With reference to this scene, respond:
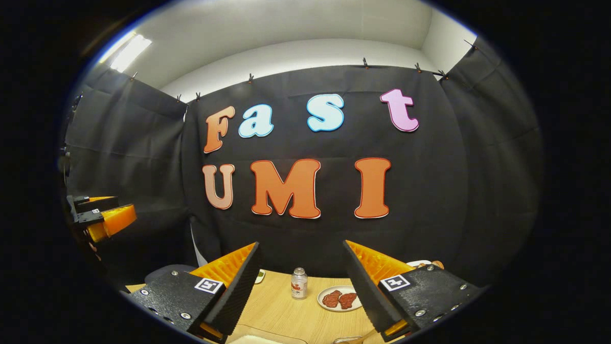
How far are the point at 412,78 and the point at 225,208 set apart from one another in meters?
1.43

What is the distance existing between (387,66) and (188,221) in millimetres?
1762

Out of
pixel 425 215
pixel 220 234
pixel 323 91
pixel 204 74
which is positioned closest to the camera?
pixel 425 215

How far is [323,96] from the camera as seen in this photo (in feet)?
2.52

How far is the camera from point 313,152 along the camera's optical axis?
762mm

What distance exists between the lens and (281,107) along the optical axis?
2.683ft

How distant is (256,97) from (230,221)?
855mm

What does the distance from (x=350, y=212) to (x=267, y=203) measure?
41.0 cm

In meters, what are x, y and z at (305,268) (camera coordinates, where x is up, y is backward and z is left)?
(-0.580, -0.731, -0.005)

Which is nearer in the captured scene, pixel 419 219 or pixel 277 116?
pixel 419 219

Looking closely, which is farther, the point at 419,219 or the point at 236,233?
the point at 236,233

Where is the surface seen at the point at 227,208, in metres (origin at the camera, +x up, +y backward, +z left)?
(-0.241, -0.860, 0.455)

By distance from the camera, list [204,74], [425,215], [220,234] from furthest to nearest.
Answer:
1. [204,74]
2. [220,234]
3. [425,215]

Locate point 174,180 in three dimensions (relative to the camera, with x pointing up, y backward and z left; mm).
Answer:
(-72, -831, 866)

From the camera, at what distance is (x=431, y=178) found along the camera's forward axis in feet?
2.02

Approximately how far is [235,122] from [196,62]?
1232mm

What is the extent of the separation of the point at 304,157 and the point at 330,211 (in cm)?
30.8

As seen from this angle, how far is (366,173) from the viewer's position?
2.295 ft

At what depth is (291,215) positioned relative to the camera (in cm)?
76.7

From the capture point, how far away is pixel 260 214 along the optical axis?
2.648 ft

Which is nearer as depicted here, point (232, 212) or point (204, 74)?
point (232, 212)

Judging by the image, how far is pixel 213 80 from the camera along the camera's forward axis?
1.02 m

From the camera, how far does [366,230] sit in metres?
0.68
